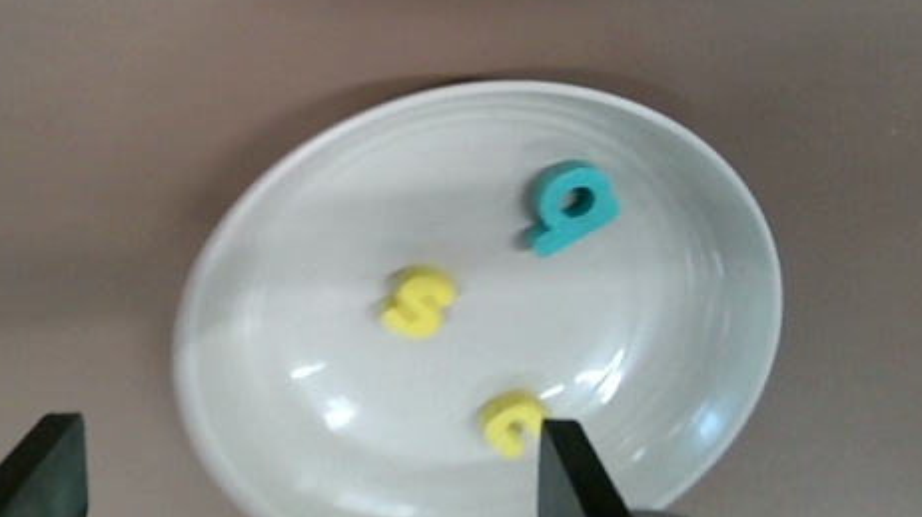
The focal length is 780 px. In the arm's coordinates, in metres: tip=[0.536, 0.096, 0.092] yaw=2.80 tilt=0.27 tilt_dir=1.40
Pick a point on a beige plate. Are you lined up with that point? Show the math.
Beige plate: at (268, 274)
Where the gripper would land: (319, 229)
Error right in the image: about -0.018 m
Error up in the image: about -0.016 m
Image right, in the arm's axes = (cos(yaw), sin(yaw)) = (cos(2.80), sin(2.80)) = (-0.942, 0.335)
Image up, in the arm's axes = (-sin(yaw), cos(yaw)) = (-0.335, -0.942)
Move = error right * image right + error up * image up = -0.018 * (-0.942, 0.335) + (-0.016) * (-0.335, -0.942) = (0.022, 0.009) m
Goal = tip + move = (0.536, 0.096) + (0.022, 0.009) = (0.558, 0.105) m
Length of the move = sqrt(0.022^2 + 0.009^2) = 0.024 m
Lined up (within 0.02 m)? 0.024 >= 0.02, so no
